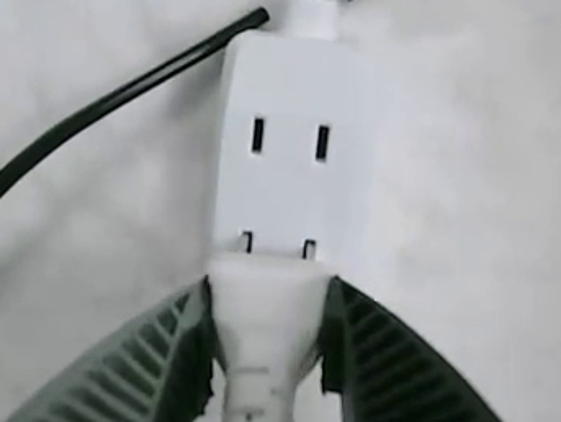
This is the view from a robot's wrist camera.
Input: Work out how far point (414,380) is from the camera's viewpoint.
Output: Point (414,380) sits 10.6 centimetres from the camera.
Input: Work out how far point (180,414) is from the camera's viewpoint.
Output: Along the camera's viewing axis, point (180,414) is 10.6 centimetres out.
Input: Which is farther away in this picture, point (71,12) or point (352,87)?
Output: Comparing how far point (71,12) and point (352,87) are from the camera, the farther is point (71,12).
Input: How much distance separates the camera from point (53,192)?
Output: In camera coordinates, point (53,192) has a depth of 16.6 centimetres.
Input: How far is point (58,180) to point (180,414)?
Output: The straight-line distance between point (58,180) and point (180,414) is 7.7 centimetres.
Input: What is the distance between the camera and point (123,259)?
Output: The camera is separated from point (123,259) by 17.2 centimetres.
